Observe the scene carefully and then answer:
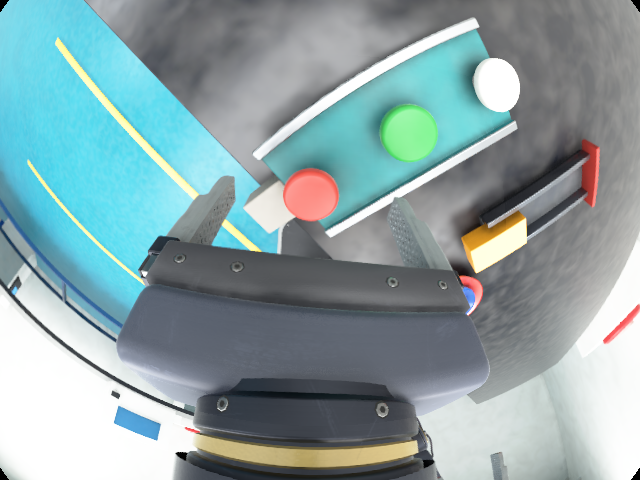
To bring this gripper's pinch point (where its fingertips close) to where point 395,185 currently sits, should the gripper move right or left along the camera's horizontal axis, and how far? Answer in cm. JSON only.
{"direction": "right", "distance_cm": 7.2}

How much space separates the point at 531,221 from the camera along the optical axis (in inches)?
9.84

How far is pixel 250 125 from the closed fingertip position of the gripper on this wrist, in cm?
10.6

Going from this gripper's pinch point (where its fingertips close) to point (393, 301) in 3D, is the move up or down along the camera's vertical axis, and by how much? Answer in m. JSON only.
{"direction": "down", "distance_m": 0.049}

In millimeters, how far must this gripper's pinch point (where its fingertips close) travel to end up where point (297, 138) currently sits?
55

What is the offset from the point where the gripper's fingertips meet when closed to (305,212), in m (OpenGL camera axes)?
(-0.007, -0.008, -0.027)

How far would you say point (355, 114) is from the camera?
0.16m

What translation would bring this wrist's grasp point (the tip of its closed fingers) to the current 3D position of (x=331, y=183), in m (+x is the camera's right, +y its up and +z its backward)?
(0.013, 0.012, -0.012)

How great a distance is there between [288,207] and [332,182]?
40 mm

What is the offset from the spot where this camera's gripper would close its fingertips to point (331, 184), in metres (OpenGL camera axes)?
(0.013, 0.012, -0.012)

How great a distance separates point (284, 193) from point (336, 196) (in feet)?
0.13

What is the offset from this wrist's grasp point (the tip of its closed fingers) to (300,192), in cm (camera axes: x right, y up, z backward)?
(-1.1, 0.6, -1.6)

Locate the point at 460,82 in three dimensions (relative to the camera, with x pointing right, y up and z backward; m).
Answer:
(0.114, 0.128, -0.138)

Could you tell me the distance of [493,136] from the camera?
0.16 metres

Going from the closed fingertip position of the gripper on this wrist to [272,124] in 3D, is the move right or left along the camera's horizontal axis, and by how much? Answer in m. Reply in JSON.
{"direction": "left", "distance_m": 0.040}

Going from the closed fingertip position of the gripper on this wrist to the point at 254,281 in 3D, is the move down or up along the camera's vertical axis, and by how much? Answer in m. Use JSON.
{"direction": "down", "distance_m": 0.042}

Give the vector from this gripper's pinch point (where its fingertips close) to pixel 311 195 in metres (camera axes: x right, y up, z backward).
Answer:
(-0.002, 0.004, -0.017)

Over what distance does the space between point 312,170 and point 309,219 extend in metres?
0.04

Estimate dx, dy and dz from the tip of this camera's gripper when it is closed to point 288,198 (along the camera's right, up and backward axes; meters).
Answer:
(-0.020, 0.002, -0.019)

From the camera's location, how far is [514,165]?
0.21 m
